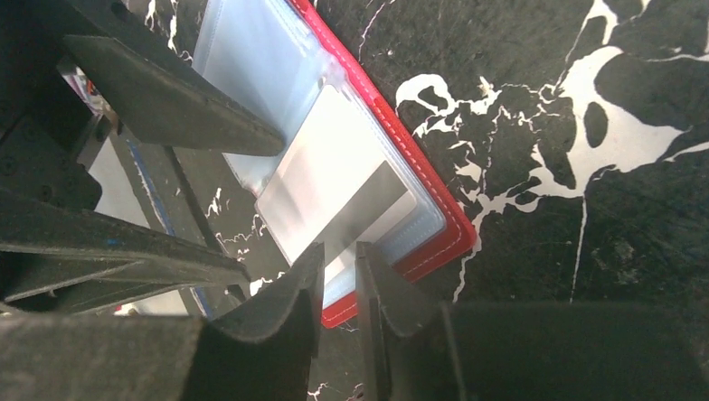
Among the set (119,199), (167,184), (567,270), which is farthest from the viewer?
(119,199)

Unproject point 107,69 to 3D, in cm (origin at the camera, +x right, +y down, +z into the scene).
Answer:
(-9.6, -5.1, 14.8)

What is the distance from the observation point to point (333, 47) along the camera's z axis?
139 millimetres

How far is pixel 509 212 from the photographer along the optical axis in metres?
0.112

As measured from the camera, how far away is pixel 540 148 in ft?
0.333

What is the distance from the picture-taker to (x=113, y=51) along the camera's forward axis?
140 mm

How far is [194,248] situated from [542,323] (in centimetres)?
12.2

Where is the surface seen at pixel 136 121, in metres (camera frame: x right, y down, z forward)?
(-0.099, -0.036, 0.173)

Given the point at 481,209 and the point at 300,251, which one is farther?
the point at 300,251

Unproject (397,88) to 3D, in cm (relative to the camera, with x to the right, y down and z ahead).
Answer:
(1.4, -3.7, 12.9)

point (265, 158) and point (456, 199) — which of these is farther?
point (265, 158)

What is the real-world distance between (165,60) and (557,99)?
0.139 m

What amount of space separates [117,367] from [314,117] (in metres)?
0.127

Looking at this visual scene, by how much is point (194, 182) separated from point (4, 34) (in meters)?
0.165

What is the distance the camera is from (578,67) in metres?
0.090

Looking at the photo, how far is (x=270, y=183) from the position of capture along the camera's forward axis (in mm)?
187

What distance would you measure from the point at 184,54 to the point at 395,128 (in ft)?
0.571

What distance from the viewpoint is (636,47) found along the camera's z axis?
0.268ft

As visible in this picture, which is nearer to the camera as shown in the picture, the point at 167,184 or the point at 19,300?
the point at 19,300

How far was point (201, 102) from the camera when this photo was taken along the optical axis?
0.519 feet

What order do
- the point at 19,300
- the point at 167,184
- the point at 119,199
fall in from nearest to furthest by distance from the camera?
the point at 19,300 < the point at 167,184 < the point at 119,199

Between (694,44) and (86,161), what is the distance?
0.687ft

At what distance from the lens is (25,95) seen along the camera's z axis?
0.133 m
